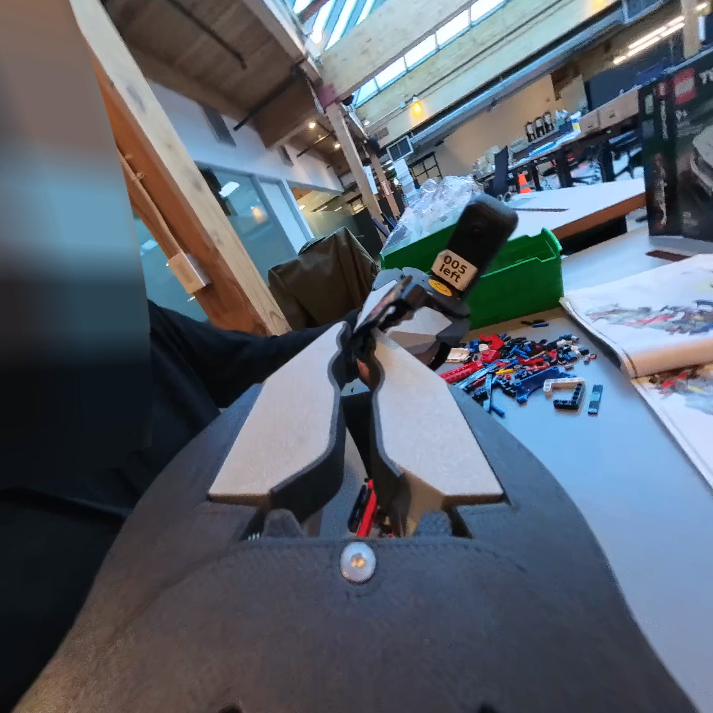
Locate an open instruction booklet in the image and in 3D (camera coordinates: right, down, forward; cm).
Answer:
(648, 308), at (38.1, -6.3, 39.1)

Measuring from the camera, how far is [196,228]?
916 millimetres

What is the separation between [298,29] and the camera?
146.70 inches

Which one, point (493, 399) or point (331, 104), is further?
point (331, 104)

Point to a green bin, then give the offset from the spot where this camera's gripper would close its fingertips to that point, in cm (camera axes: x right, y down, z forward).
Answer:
(517, 278), offset (27.8, -12.0, 36.4)

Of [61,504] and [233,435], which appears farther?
[61,504]

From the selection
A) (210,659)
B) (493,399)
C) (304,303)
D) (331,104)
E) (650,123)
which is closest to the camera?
(210,659)

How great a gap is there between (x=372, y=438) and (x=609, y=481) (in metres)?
0.280

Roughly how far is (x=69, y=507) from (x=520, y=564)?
0.377m

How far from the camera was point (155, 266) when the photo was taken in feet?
9.840

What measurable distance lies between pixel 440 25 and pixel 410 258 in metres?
5.264

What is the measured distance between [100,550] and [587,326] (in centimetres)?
60.1

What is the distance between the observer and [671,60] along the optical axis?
166.64 inches

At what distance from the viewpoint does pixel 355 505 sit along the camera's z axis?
331mm

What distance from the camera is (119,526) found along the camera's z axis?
0.290 meters

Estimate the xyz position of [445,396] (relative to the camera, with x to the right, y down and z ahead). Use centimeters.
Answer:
(2.7, 1.2, 9.1)

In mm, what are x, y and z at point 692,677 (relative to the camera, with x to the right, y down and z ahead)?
(172, 164, 153)

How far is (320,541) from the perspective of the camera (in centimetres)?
5.2

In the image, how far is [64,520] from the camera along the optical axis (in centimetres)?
26.4
